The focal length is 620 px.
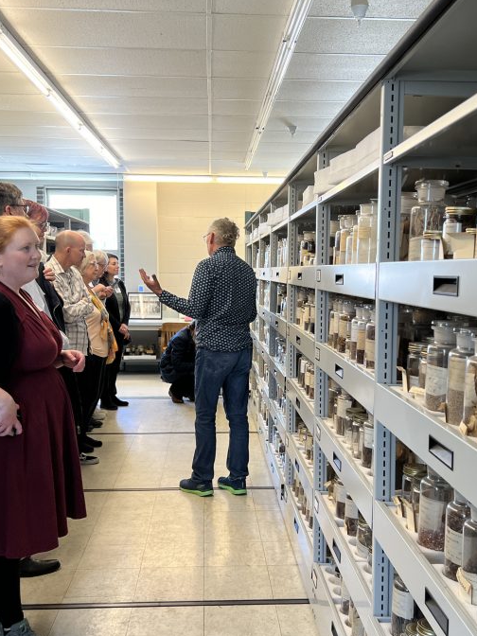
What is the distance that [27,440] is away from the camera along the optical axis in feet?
7.06

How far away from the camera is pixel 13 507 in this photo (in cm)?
210

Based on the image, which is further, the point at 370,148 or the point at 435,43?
the point at 370,148

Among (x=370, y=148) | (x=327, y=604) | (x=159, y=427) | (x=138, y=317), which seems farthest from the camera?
(x=138, y=317)

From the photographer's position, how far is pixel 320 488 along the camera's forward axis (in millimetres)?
2685

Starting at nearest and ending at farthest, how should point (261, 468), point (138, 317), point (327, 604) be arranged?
1. point (327, 604)
2. point (261, 468)
3. point (138, 317)

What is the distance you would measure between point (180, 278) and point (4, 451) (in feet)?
27.1

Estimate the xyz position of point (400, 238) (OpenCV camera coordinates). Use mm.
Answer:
(444, -215, 1704)

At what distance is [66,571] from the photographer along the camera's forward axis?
2.99m

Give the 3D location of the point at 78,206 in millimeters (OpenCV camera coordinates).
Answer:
(-2609, -1805, 10306)

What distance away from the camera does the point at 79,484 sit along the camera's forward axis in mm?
2431

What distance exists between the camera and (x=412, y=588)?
139 cm

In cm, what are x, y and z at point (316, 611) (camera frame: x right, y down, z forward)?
(33, 123, 257)

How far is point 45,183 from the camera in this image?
9.95 m

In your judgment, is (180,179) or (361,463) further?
(180,179)

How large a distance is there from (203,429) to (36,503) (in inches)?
72.8

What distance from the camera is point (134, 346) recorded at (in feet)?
29.9

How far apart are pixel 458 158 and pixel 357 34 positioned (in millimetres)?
2879

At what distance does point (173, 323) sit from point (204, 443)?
201 inches

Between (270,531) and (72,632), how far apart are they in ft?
4.36

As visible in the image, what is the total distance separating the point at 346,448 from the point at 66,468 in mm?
1070

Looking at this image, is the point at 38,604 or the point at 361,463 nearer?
the point at 361,463

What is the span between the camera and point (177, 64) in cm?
487
